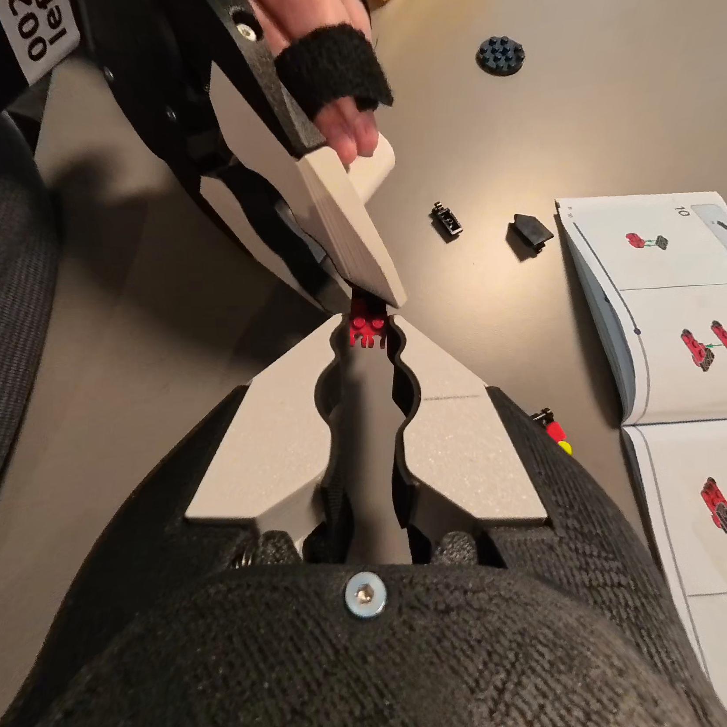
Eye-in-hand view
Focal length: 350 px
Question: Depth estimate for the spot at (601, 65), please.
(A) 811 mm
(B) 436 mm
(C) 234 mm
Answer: C

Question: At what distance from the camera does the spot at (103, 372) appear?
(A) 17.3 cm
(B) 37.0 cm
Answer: A

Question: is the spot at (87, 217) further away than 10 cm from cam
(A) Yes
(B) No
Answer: A

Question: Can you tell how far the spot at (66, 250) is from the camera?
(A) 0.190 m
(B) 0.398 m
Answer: A

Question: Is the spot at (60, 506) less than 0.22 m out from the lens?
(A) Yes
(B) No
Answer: A

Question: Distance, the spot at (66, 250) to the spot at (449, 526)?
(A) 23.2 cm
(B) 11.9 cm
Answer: A

